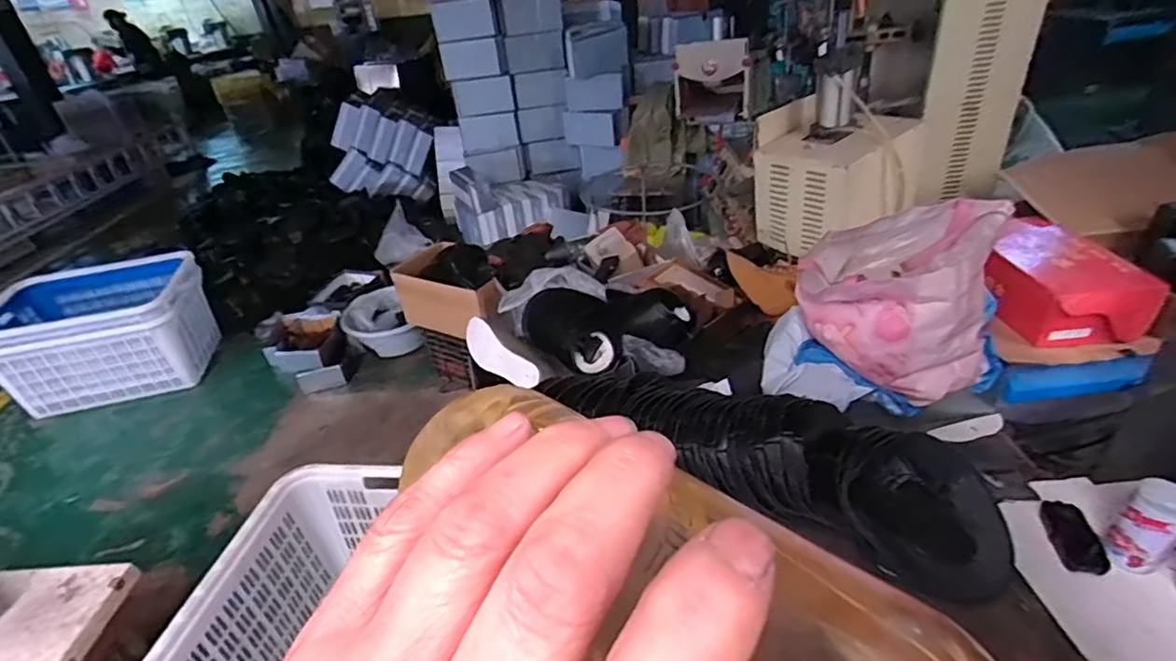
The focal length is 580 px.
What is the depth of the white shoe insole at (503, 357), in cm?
118.7
